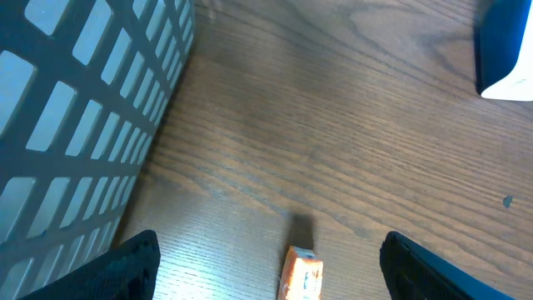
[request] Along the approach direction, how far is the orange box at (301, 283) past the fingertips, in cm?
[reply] 8.6cm
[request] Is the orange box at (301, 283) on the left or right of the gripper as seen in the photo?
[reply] right
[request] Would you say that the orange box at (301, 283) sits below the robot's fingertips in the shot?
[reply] yes
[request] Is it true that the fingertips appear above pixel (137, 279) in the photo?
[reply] yes
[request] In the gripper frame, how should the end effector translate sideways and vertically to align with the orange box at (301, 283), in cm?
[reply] right 2.8cm, then down 13.2cm
